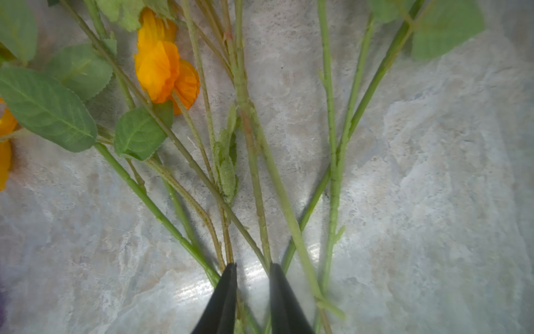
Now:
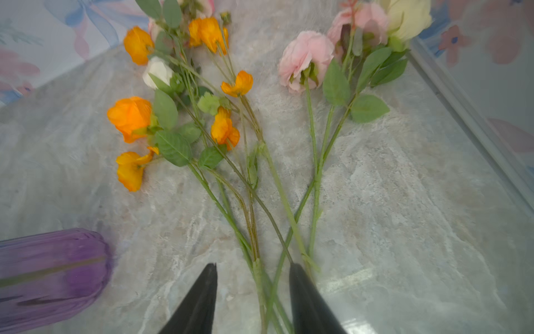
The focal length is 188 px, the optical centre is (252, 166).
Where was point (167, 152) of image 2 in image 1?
[36, 122]
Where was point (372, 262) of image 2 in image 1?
[405, 307]
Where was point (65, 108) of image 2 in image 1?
out of view
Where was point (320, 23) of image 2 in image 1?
out of view
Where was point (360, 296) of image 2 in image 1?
out of view
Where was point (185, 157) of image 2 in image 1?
[83, 132]
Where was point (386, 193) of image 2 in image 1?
[452, 213]
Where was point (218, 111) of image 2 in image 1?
[141, 21]
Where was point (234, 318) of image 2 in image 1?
out of view
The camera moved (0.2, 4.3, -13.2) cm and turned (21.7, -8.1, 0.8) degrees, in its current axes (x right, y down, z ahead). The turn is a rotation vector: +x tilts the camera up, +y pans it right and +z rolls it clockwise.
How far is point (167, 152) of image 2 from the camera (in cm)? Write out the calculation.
Same point in image 1: (36, 122)
Lens distortion: small
With the camera's turn undone = (36, 122) rotated by (-21.7, 8.1, -0.8) degrees = (91, 198)
Disparity in x = 91 - 167 = -76 px
Pixels from centre = 91 - 252 = -161 px
Depth = (focal length * move right - pixels from centre * move ahead) / disparity = (188 * 0.2 - (-161) * (-13.2)) / (-76) = (37.6 - 2125.2) / (-76) = -2087.6 / (-76) = 27.5 cm
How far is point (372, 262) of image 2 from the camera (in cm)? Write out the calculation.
Same point in image 1: (405, 307)
Lens distortion: small, but non-square pixels can throw off triangulation
Estimated depth ≈ 21.1 cm
